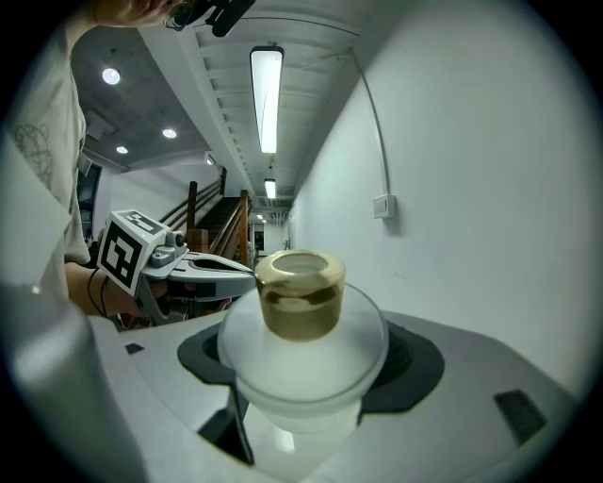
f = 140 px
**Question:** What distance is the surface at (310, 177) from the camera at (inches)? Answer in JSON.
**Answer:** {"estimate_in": 76.4}

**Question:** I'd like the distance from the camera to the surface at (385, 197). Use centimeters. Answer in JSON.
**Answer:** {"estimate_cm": 49.2}

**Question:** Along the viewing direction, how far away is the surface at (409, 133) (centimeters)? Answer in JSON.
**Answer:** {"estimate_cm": 37.2}

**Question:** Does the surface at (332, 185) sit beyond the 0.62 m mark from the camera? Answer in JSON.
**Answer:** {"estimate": true}

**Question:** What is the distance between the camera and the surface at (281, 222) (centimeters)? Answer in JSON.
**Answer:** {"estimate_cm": 468.9}

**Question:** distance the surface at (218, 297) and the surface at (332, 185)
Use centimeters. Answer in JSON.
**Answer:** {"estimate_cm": 118.1}

